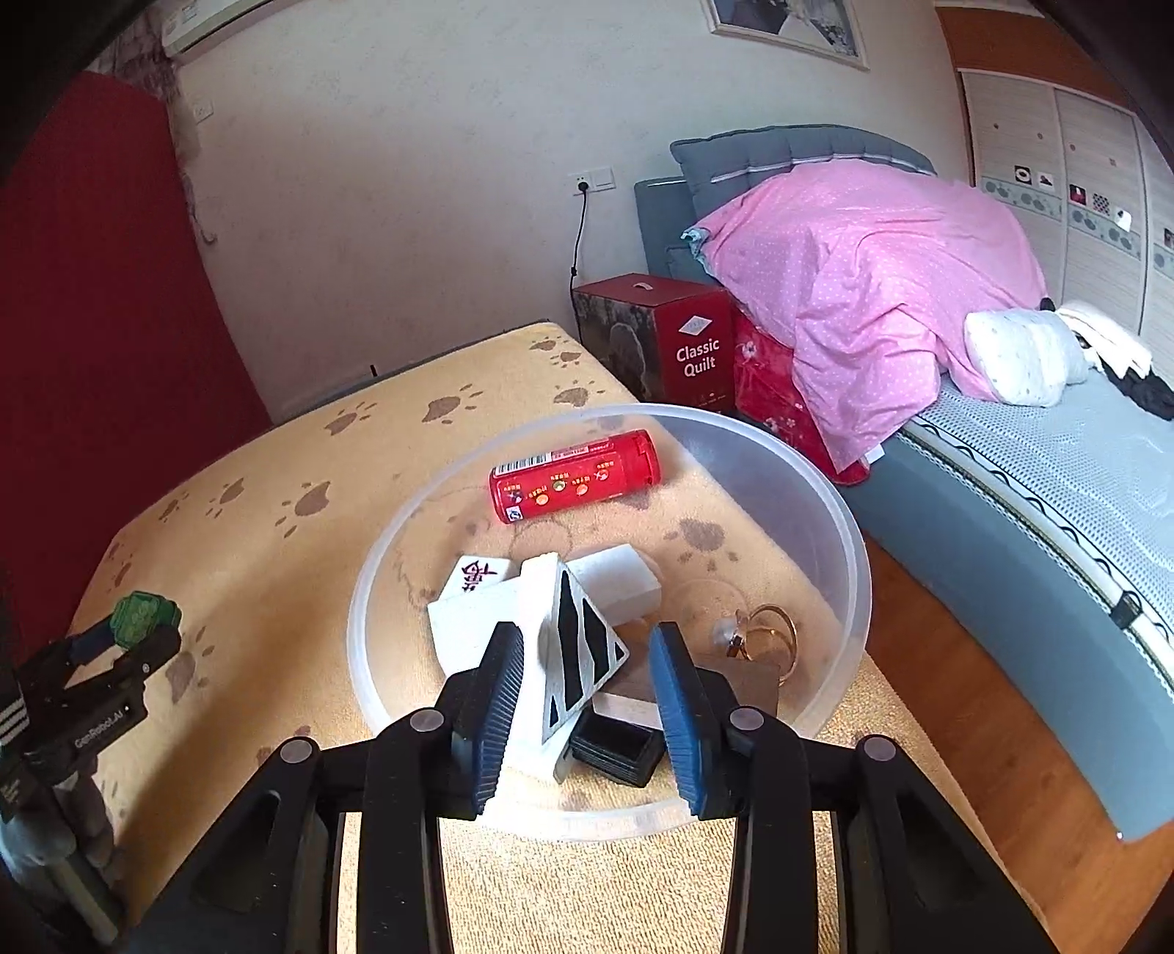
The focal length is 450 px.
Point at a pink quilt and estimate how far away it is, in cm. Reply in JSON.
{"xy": [866, 294], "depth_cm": 75.8}
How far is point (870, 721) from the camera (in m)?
0.14
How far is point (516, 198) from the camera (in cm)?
125.7
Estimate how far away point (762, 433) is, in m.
0.22
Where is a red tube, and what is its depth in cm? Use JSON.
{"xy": [577, 478], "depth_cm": 23.5}
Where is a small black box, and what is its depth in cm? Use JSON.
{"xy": [617, 749], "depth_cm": 13.1}
